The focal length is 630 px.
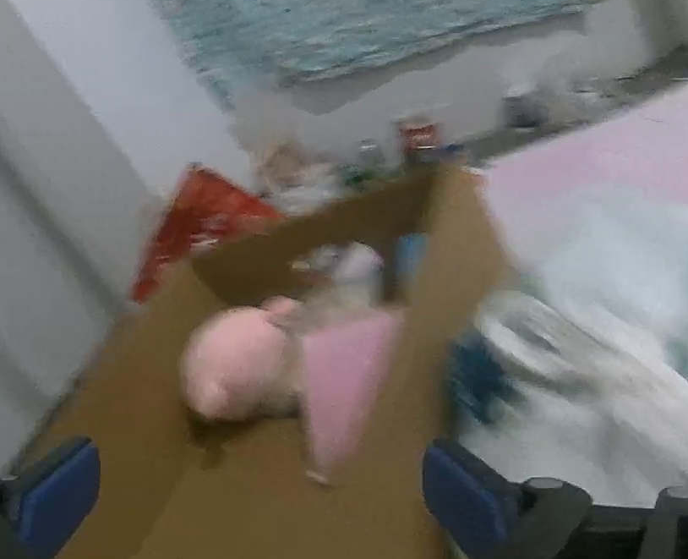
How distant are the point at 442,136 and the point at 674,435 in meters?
1.81

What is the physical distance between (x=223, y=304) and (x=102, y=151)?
1258 millimetres

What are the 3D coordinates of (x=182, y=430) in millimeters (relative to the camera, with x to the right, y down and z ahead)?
(-143, 135, 538)

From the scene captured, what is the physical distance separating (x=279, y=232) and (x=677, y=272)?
1.048ft

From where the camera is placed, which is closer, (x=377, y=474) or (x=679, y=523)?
(x=679, y=523)

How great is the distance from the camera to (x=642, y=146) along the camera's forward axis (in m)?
0.54

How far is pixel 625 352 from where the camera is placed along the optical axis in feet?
0.83

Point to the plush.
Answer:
(238, 369)

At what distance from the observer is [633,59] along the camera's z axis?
1.69 metres

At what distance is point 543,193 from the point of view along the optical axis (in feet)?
1.89

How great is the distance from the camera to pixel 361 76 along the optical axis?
6.141ft

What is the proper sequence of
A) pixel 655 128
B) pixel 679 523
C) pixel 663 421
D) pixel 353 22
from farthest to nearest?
1. pixel 353 22
2. pixel 655 128
3. pixel 663 421
4. pixel 679 523

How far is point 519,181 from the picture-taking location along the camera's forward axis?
2.023 feet

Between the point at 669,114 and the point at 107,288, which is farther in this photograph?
the point at 107,288

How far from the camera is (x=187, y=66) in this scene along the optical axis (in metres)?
1.97

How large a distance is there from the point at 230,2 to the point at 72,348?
115.1 cm

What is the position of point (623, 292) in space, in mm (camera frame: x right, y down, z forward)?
(133, 4, 279)

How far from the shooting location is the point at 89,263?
1831 millimetres
